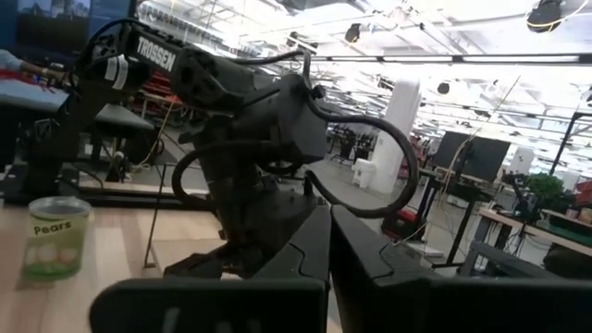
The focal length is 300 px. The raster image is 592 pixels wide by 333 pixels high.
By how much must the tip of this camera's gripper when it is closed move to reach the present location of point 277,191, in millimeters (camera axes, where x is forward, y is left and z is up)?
(181, 32, -3)

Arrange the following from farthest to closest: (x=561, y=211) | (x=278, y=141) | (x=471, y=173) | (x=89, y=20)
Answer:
(x=471, y=173) > (x=561, y=211) > (x=89, y=20) > (x=278, y=141)

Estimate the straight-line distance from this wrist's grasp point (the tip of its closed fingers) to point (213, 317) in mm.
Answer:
77

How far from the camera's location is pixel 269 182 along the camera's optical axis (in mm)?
300

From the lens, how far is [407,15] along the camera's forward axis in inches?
165.79

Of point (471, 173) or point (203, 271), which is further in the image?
point (471, 173)

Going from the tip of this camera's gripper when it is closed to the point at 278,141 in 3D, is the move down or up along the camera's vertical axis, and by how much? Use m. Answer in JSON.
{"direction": "up", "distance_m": 0.041}

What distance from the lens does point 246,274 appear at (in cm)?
28.3

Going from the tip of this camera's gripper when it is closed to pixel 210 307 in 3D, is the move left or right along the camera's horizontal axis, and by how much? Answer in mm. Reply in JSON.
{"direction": "left", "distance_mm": 21}

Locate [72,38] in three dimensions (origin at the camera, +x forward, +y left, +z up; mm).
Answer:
(971, 747, 430)

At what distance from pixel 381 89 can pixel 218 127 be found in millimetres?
5493

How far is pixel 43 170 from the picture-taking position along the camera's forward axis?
592 mm

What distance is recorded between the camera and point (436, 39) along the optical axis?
4407mm

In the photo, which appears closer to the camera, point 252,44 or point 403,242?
point 403,242

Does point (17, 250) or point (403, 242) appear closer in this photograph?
point (17, 250)

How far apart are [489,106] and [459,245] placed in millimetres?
2667

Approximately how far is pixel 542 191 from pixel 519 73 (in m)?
3.076

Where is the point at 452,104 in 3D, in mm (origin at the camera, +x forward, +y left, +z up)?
(4894, -2518, 1073)

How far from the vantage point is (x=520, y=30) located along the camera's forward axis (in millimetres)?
3731

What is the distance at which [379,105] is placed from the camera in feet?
17.773

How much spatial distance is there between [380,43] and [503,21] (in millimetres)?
1816

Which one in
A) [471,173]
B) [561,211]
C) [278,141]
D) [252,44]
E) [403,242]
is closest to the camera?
[278,141]

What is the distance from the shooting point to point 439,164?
3243mm

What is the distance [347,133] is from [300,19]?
2.176 m

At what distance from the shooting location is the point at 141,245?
56.0 cm

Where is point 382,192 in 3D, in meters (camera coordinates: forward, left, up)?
(5.159, -1.426, -0.407)

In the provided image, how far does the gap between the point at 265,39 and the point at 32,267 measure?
18.098 ft
